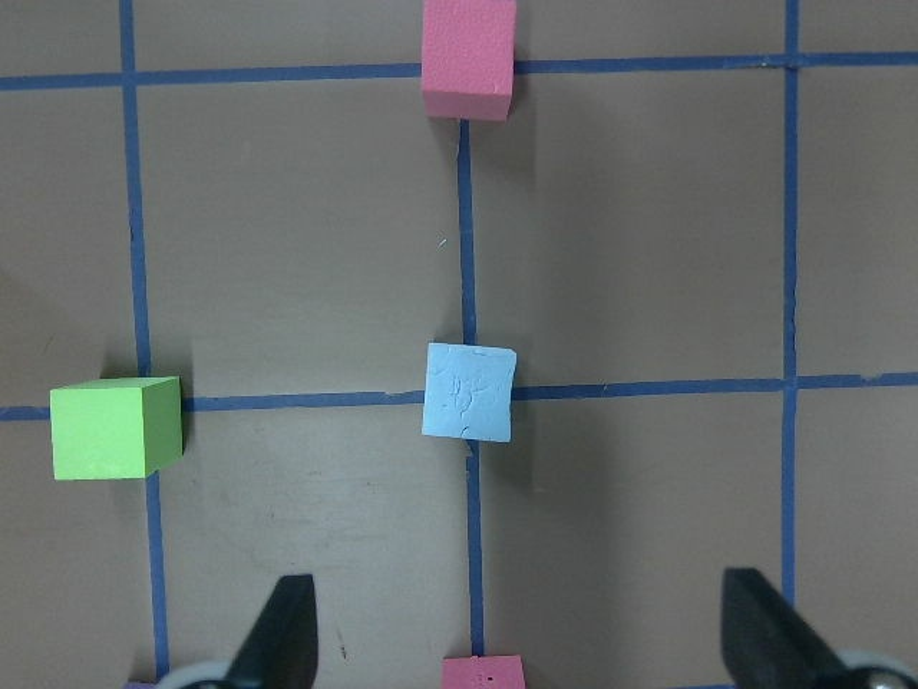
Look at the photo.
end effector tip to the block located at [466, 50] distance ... 382 millimetres.
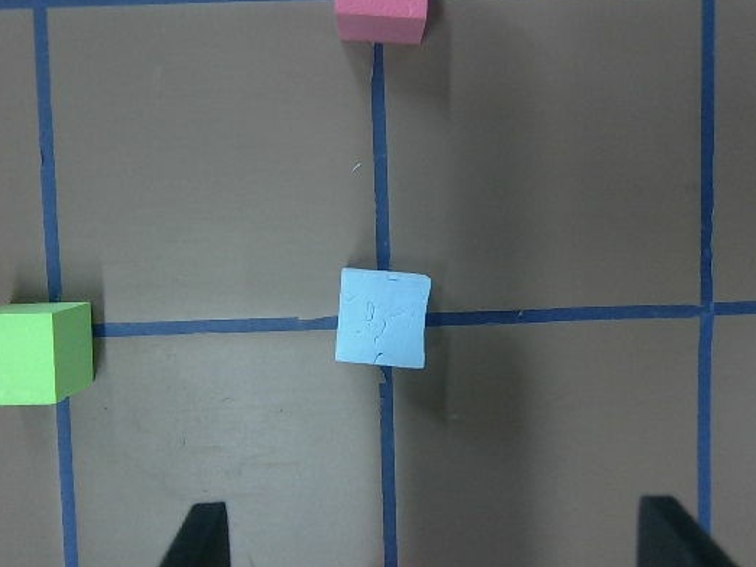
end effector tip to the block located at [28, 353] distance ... 382 millimetres.
